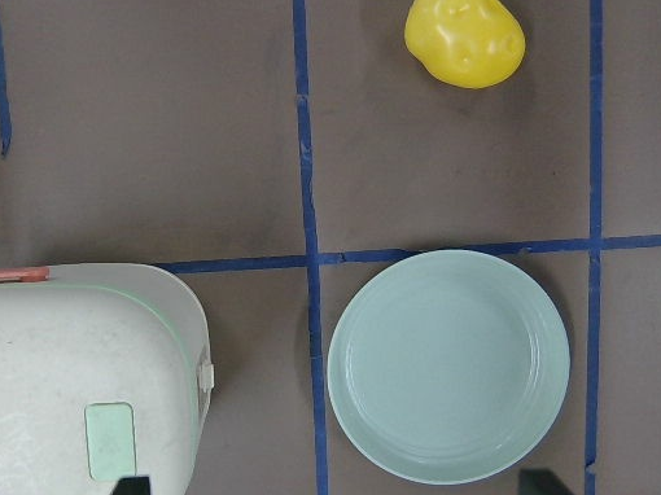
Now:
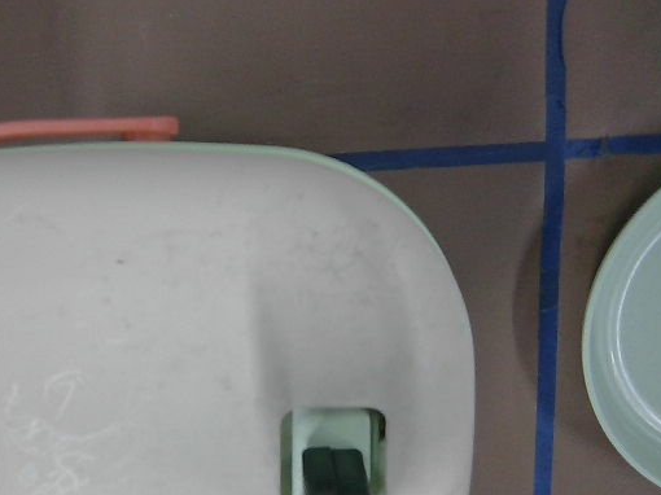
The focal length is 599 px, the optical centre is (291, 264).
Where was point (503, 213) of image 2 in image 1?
[283, 298]
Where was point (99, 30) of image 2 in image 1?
[29, 187]
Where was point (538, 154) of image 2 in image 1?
[302, 262]
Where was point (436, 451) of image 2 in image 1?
[159, 428]
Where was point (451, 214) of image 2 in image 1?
[251, 299]
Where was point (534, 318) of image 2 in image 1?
[307, 363]
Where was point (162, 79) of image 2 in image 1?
[68, 217]
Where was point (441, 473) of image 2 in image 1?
[162, 438]
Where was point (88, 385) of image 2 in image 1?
out of view
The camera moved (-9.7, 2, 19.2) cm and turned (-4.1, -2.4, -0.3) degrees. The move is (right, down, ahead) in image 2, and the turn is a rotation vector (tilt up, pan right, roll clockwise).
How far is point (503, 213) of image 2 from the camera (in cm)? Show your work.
Same point in image 1: (283, 298)
Lens distortion: small
With the camera's turn undone = (283, 298) rotated by (4.1, 2.4, 0.3) degrees = (308, 255)
Parallax in x = 308 − 503 = -195 px
Pixels from centre = 308 − 291 = 17 px
Depth = (focal length × move right − pixels from centre × move ahead) / parallax = (599 × (-9.7) − 17 × 19.2) / (-195) = (-5810.3 − 326.4) / (-195) = -6136.7 / (-195) = 31.5 cm
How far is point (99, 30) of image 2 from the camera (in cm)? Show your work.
Same point in image 1: (29, 187)
Lens distortion: small
With the camera's turn undone = (29, 187) rotated by (4.1, 2.4, 0.3) degrees = (56, 143)
Parallax in y = 143 − 30 = 113 px
Pixels from centre = 143 − 264 = -121 px
Depth = (focal length × move down − pixels from centre × move ahead) / parallax = (599 × 2 − (-121) × 19.2) / 113 = (1198 − (-2323.2)) / 113 = 3521.2 / 113 = 31.2 cm
